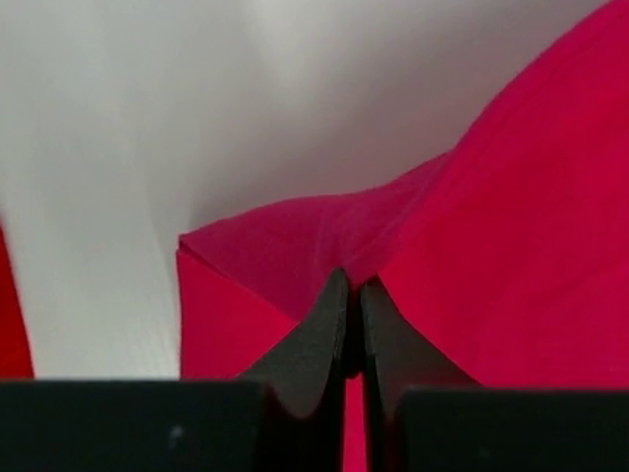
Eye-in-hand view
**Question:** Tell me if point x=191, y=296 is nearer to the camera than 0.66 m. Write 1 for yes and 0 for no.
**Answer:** 1

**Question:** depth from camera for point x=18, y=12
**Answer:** 0.268 m

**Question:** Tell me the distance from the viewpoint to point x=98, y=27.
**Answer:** 0.269 m

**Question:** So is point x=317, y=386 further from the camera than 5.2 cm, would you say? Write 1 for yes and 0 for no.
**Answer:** 1

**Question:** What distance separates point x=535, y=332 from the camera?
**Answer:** 0.280 m

